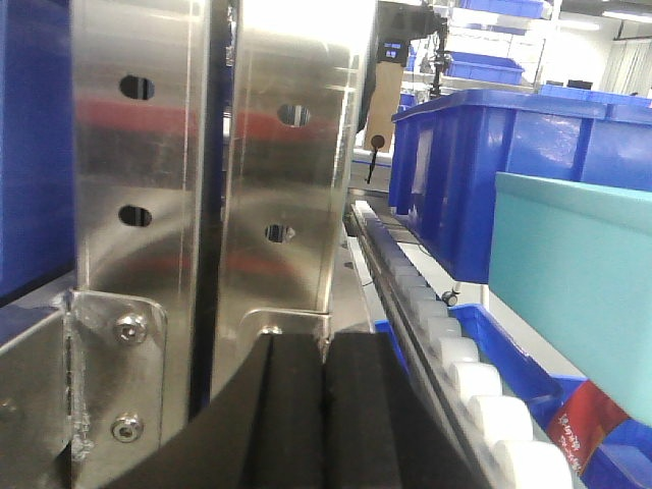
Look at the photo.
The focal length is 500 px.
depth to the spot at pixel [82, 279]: 8.5 inches
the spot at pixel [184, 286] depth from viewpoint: 8.3 inches
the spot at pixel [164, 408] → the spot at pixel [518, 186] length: 12.2 inches
